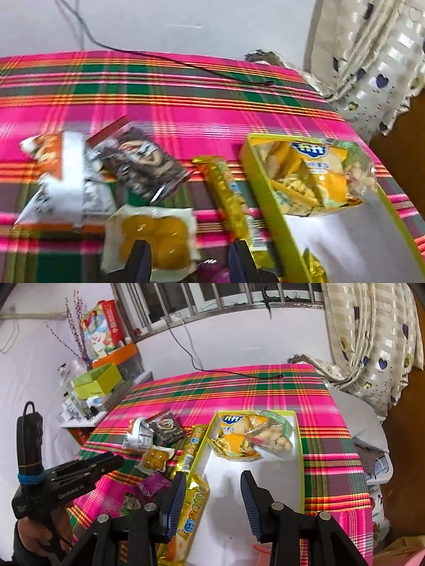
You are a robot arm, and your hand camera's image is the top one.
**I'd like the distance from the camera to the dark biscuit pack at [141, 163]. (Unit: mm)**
Depth: 239 millimetres.

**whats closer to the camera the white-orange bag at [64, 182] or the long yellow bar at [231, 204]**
It looks like the white-orange bag is nearer.

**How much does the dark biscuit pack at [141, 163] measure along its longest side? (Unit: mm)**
I'd say 78 millimetres.

